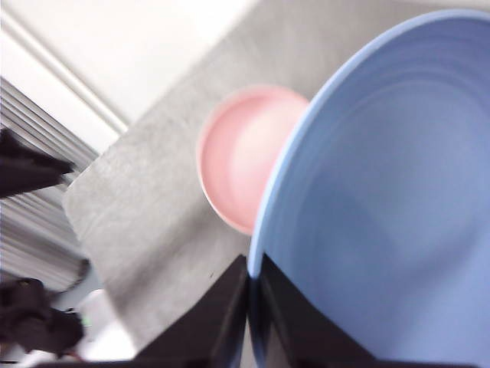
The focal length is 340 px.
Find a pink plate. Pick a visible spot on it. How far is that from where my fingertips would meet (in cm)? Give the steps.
Where the fingertips would meet: pixel (253, 265), depth ~ 12.3 cm
Pink plate: pixel (241, 157), depth ~ 50.6 cm
Forward = object depth - fingertip depth = 50.6 - 12.3 = 38.3 cm
Right of the fingertips ~ -1.5 cm
Down from the fingertips ~ -6.7 cm
Total distance = sqrt(forward**2 + right**2 + down**2) = sqrt(38.3**2 + (-1.5)**2 + (-6.7)**2) = 38.9 cm
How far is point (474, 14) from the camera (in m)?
0.113
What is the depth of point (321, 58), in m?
0.699
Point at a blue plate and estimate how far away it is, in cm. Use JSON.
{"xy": [383, 222], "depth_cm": 13.3}
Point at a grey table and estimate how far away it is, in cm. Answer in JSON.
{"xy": [152, 207], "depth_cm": 67.0}
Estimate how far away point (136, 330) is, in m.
0.532
